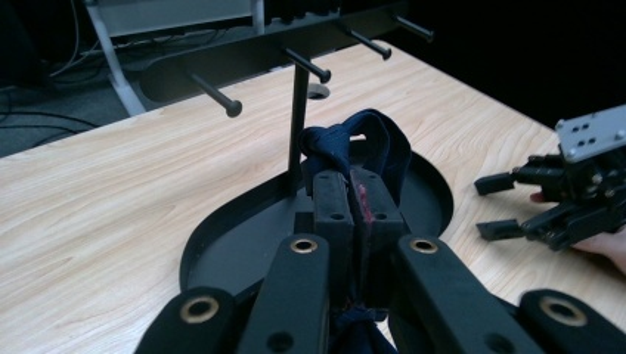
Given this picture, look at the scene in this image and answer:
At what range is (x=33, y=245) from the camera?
0.293m

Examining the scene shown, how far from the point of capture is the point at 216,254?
303 mm

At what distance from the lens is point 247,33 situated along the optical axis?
2.014 m

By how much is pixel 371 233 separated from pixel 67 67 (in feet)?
6.530

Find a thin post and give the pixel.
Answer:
(298, 126)

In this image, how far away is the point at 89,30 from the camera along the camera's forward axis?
61.95 inches

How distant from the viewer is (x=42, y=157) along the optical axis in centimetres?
36.6

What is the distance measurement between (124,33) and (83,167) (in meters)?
1.329

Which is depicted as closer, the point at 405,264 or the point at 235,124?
the point at 405,264

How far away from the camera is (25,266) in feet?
0.920

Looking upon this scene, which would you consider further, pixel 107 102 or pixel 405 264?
pixel 107 102

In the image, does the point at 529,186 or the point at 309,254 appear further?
the point at 529,186

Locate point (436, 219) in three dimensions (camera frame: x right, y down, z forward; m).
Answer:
(0.137, 0.046, 0.356)

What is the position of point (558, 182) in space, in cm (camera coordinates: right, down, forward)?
(25.0, 0.5, 32.4)

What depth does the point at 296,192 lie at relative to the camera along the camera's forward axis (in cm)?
35.9

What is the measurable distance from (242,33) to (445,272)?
2.211 meters

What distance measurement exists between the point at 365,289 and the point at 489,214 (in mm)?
346

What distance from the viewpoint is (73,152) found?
376 mm
